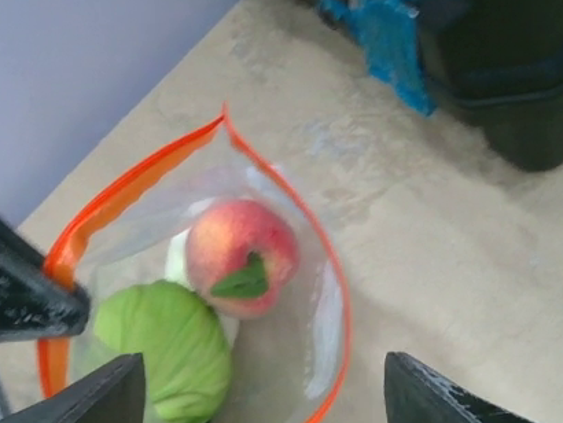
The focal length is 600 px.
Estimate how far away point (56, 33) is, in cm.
57.8
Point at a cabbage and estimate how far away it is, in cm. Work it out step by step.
Location: (155, 320)
Edges: (128, 289), (217, 407)
Apparent size = sqrt((217 - 128)^2 + (407 - 289)^2) = 148 px
Actual size ≈ 8.8 cm
Distance from the camera = focal length * actual size / apparent size = 600 * 8.8 / 148 = 35.7 cm
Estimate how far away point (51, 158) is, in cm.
64.6
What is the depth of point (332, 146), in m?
0.50
